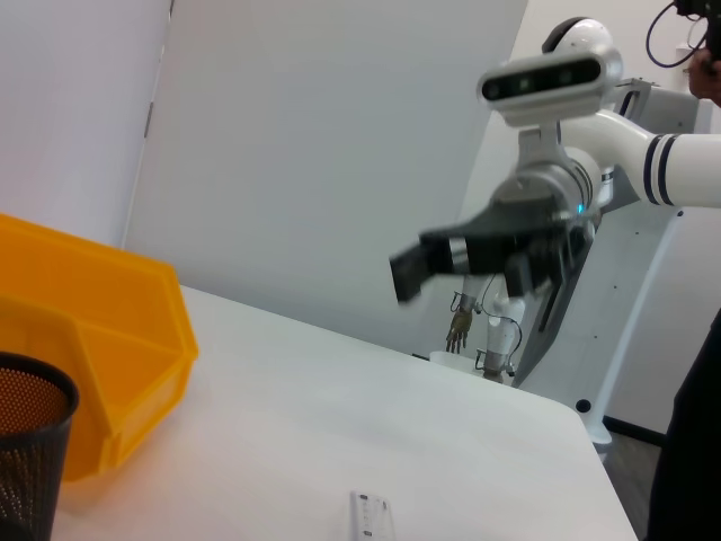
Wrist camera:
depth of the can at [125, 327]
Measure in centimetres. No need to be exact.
Depth: 51 cm.
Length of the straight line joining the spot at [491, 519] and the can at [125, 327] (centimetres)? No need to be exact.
Approximately 31 cm.
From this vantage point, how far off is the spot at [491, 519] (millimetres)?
Looks like 528 mm.
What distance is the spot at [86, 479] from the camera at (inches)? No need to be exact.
It's about 17 in away.
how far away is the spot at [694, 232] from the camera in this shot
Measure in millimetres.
I'd estimate 2786 mm.
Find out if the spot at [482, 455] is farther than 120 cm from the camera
no
